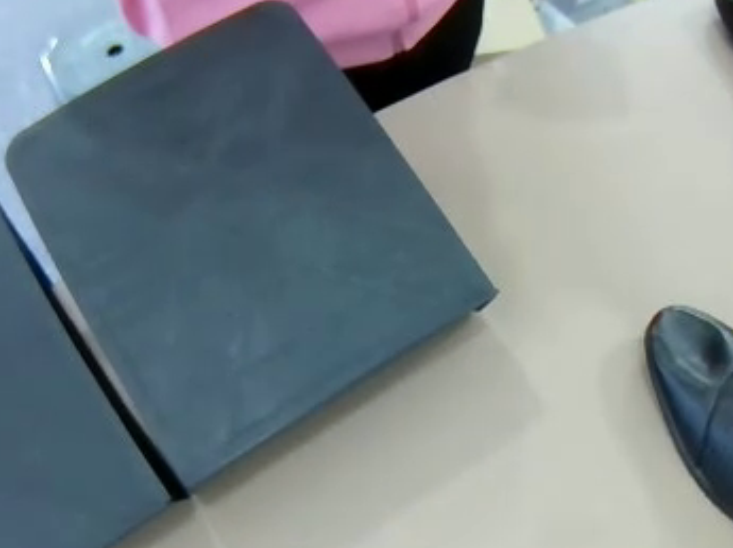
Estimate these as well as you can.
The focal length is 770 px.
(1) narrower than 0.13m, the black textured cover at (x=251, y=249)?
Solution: no
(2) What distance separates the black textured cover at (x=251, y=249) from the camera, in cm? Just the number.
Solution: 44.3
